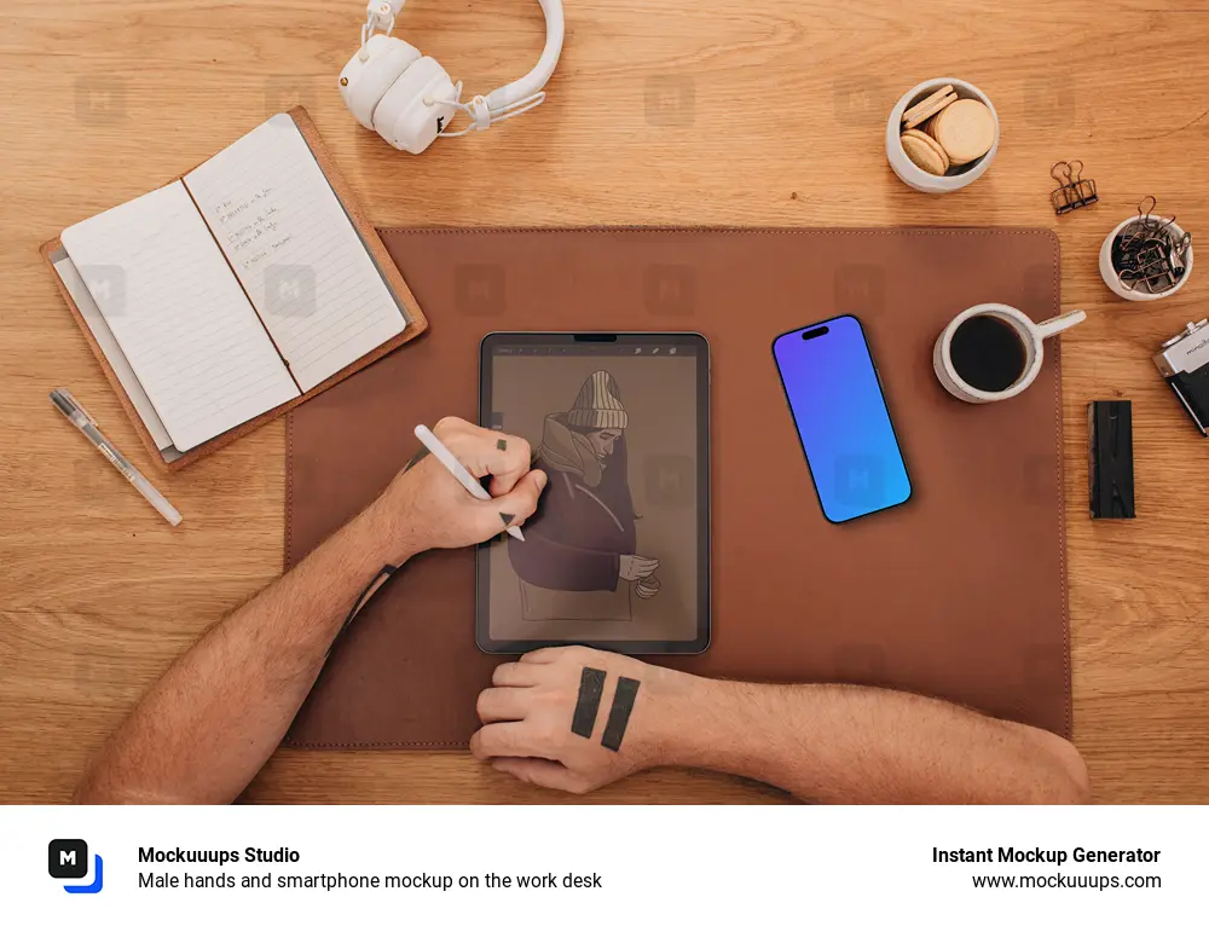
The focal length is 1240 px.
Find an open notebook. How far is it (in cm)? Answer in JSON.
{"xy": [232, 290], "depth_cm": 94.4}
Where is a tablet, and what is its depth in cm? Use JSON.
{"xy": [601, 493], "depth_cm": 93.9}
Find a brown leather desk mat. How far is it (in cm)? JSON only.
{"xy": [769, 525], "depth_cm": 94.6}
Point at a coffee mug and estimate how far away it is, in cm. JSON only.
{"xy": [994, 351], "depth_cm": 91.5}
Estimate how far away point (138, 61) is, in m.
0.947
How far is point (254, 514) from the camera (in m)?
0.944
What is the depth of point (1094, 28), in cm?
95.2
